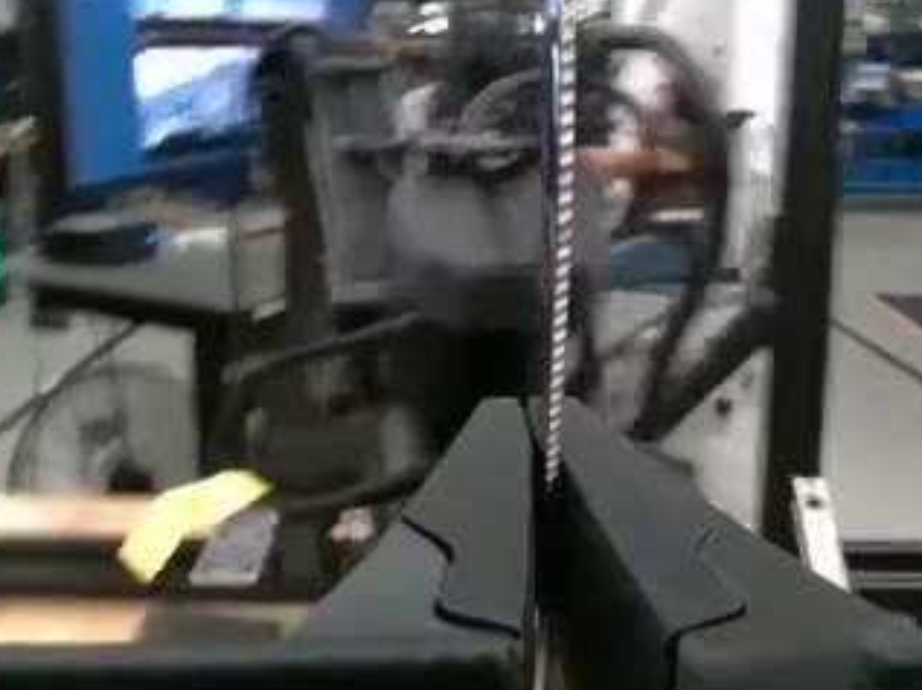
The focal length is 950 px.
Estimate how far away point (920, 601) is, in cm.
71.2
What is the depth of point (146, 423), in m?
2.07
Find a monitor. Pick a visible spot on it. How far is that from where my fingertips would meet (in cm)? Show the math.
Where the fingertips would meet: pixel (520, 430), depth ≈ 11.0 cm
Monitor: pixel (187, 77), depth ≈ 129.3 cm
Forward = object depth − fingertip depth = 129.3 − 11.0 = 118.3 cm
Right of the fingertips ≈ -34.7 cm
Down from the fingertips ≈ -27.7 cm
Straight-line distance = √(forward² + right² + down²) = √(118.3² + (-34.7)² + (-27.7)²) = 126.4 cm
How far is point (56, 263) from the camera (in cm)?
129.1
